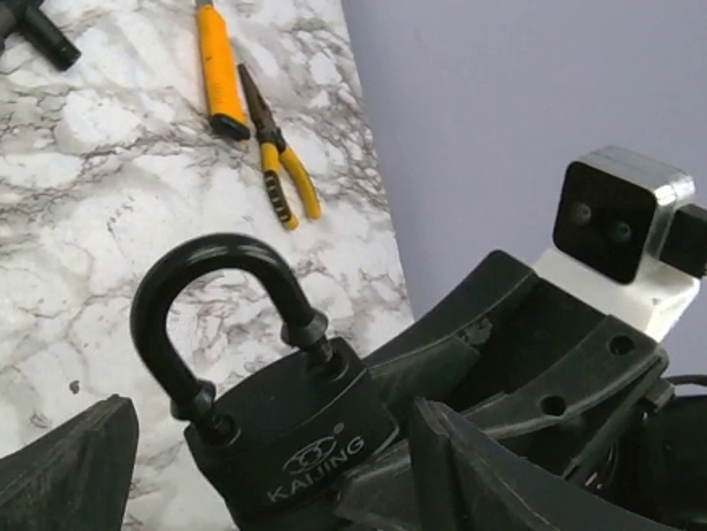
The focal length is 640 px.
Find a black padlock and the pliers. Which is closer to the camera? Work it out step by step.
Black padlock: at (307, 417), depth ≈ 16.5 cm
Pliers: at (275, 152), depth ≈ 60.4 cm
Comparison: 16.5 < 60.4
Closer to the camera: black padlock
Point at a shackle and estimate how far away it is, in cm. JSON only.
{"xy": [215, 252], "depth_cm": 13.9}
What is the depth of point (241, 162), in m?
0.59
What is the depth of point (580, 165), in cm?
24.1
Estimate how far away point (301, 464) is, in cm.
17.0
